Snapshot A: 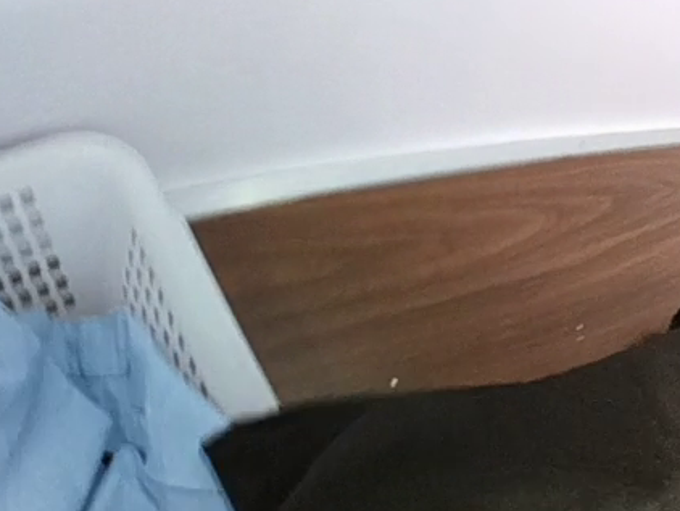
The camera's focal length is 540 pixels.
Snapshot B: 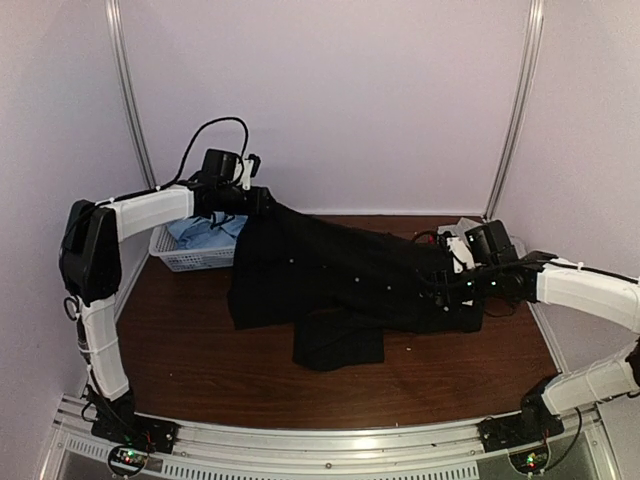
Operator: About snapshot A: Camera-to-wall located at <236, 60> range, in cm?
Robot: 28.2 centimetres.
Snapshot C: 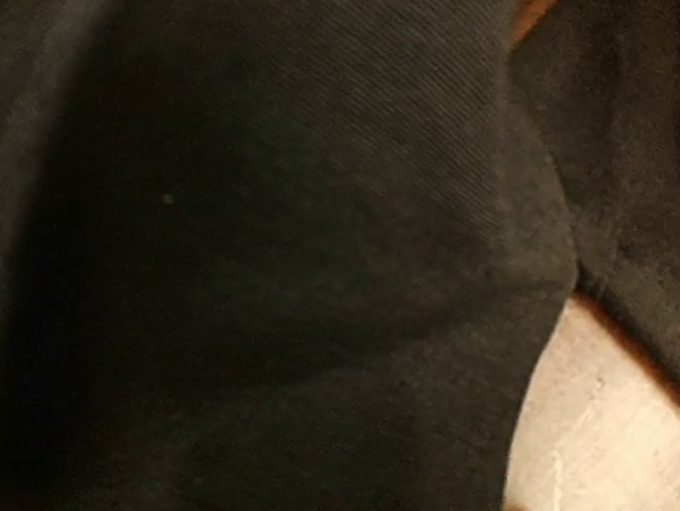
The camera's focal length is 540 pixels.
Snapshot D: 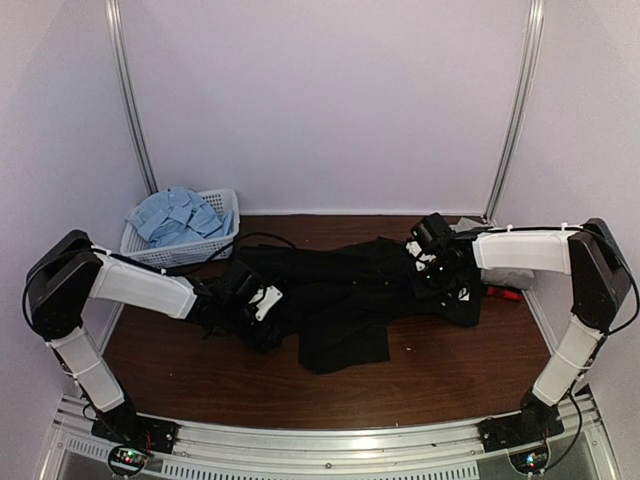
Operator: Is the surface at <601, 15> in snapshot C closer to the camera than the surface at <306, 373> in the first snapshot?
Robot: Yes.
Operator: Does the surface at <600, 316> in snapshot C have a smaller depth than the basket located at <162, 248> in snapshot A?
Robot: Yes.
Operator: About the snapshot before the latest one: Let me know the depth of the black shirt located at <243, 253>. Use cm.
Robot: 8.6 centimetres.
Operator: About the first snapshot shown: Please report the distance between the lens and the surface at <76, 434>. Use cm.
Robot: 21.2 centimetres.
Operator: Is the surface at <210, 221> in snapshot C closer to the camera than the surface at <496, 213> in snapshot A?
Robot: Yes.
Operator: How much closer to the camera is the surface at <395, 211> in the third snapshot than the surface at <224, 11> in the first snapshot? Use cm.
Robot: 17.1 centimetres.
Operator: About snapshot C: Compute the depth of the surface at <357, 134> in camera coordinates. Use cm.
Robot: 8.1 centimetres.
